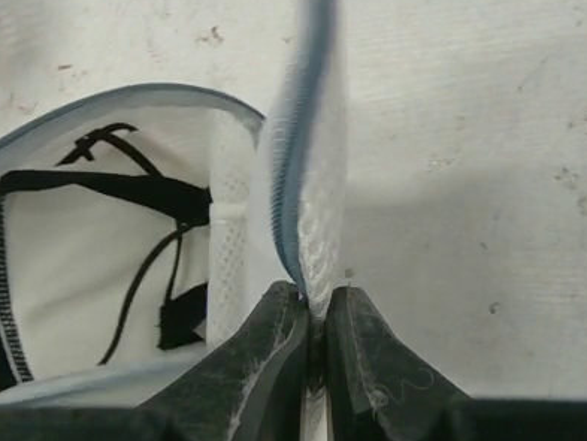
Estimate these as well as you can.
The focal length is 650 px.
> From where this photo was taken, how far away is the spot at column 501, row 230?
31.5 cm
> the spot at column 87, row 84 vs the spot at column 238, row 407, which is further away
the spot at column 87, row 84
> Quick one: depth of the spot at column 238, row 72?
40.8 cm
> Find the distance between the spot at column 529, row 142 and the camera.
32.0 cm
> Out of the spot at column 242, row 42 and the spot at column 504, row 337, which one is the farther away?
the spot at column 242, row 42
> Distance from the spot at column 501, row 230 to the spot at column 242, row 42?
20.3 cm
